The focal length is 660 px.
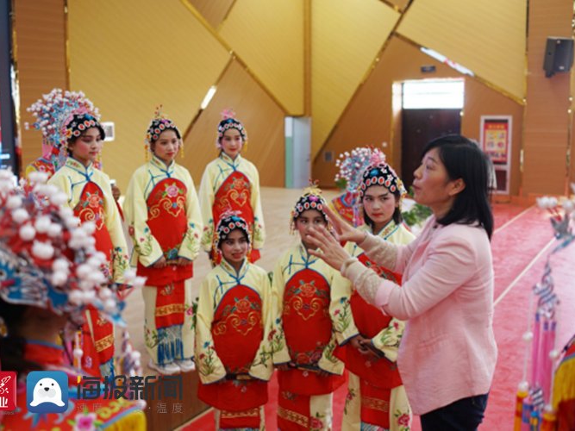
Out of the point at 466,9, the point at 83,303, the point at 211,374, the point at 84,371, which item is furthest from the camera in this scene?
the point at 466,9

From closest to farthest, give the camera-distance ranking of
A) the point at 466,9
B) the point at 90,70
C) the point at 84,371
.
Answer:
the point at 84,371, the point at 90,70, the point at 466,9

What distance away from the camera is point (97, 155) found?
373 cm

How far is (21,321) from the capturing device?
156cm

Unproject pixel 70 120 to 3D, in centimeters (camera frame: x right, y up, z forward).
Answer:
(-118, 52, 359)

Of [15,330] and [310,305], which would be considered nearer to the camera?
[15,330]

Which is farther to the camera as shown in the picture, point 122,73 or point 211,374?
point 122,73

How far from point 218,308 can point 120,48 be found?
621 centimetres

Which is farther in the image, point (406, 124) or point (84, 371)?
point (406, 124)

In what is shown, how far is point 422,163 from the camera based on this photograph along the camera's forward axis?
211 centimetres

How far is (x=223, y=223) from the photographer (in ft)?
9.45

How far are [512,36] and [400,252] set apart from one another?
32.0 feet

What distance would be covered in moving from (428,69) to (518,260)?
5.46 meters

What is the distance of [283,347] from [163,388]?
3.19 ft

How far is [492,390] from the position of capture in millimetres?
3802

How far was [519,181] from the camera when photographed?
11.3 meters

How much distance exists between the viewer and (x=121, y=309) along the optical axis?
1.52m

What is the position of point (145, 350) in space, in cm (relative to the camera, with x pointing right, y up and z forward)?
(-91, -87, 424)

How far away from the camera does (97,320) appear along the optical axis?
3429 mm

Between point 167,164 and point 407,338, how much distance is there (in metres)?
2.34

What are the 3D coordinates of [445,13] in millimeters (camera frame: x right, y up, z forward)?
(2696, 3455, 11366)

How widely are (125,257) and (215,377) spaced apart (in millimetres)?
1140

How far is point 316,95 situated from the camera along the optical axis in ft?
41.8
